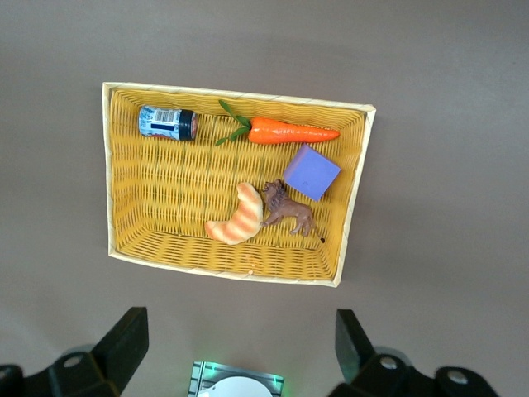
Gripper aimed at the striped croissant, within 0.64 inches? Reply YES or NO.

NO

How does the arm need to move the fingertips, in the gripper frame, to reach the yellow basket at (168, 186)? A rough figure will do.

6 inches to the left; 1 inch up; 16 inches forward

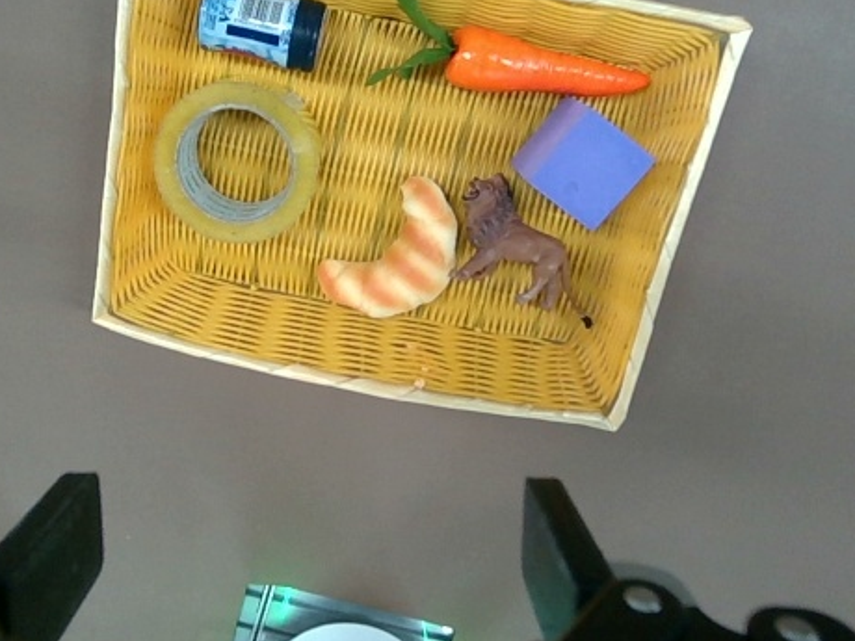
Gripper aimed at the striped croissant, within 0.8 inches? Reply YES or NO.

NO

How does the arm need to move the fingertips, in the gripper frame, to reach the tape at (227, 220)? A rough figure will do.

3 inches to the left; 1 inch up; 14 inches forward

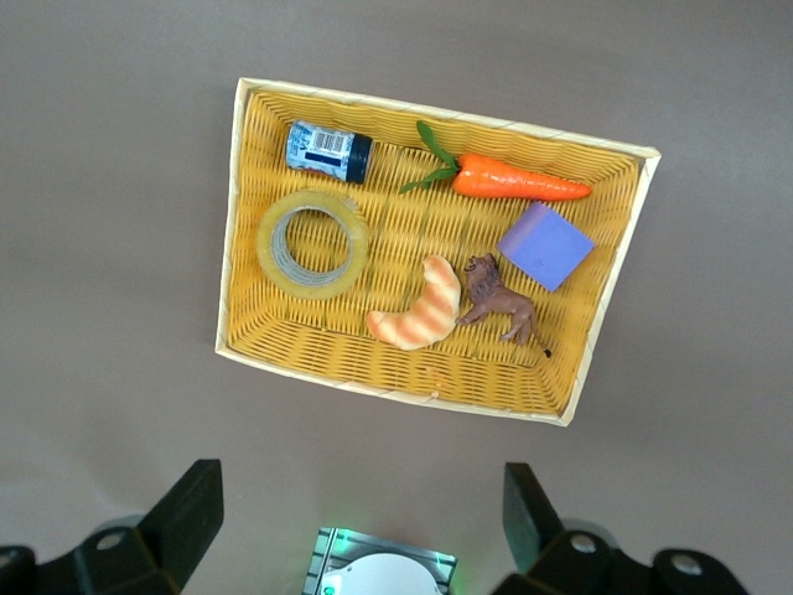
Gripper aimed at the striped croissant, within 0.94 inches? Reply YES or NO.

NO

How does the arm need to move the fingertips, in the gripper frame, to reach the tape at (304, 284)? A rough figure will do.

3 inches to the left; 1 inch up; 13 inches forward

